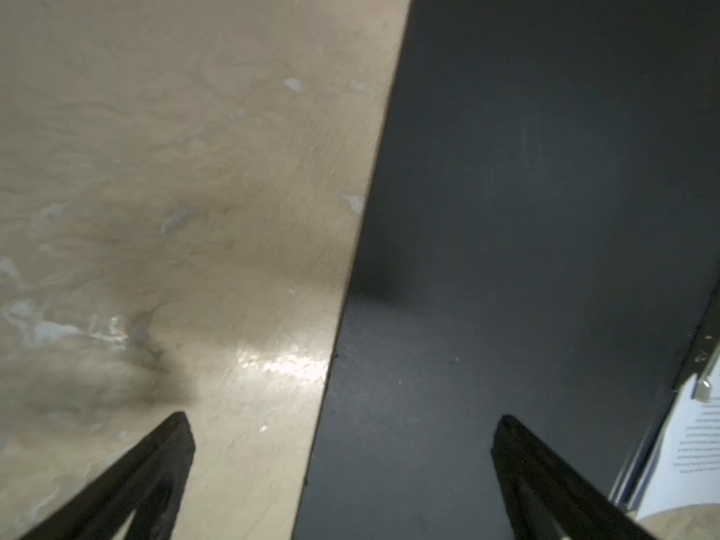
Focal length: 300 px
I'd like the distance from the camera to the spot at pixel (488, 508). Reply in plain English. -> Roughly 0.187 metres.
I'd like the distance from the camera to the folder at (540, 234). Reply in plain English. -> Roughly 0.138 metres.
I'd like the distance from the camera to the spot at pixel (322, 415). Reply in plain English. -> Roughly 0.123 metres.
